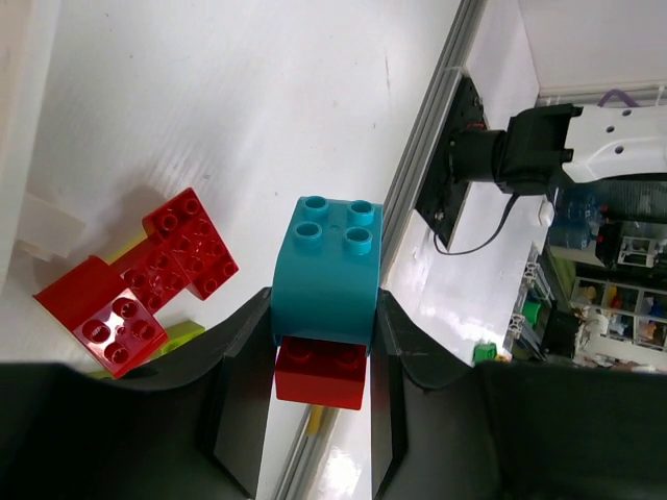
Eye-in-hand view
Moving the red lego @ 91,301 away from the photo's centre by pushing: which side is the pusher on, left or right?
Right

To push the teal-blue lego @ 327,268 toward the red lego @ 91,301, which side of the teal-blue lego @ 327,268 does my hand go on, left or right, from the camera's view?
Right

